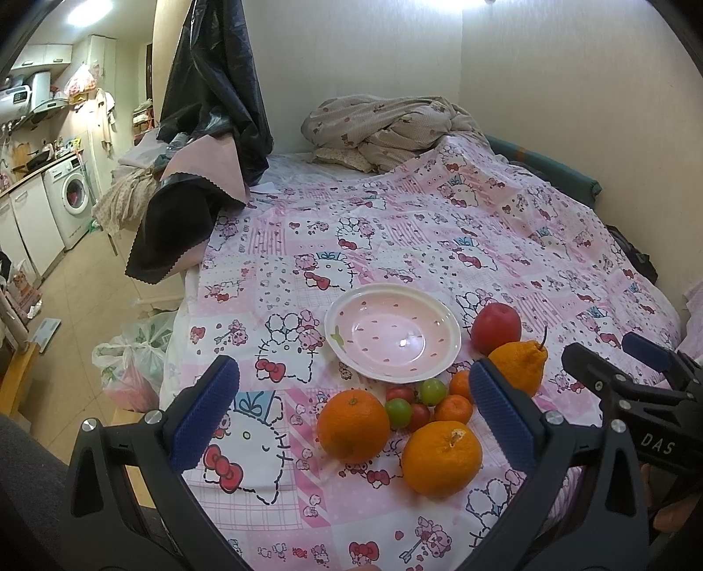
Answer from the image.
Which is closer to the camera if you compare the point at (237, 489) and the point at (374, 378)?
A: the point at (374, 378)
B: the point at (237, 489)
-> B
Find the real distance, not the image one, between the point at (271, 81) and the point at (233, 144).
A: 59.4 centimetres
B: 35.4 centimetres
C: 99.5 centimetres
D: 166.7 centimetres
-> C
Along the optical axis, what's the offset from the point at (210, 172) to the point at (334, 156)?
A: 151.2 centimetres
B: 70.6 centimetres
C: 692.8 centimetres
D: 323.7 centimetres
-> B
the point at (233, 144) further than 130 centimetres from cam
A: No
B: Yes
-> A
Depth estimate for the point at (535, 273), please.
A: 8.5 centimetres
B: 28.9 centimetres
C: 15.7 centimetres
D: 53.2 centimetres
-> D
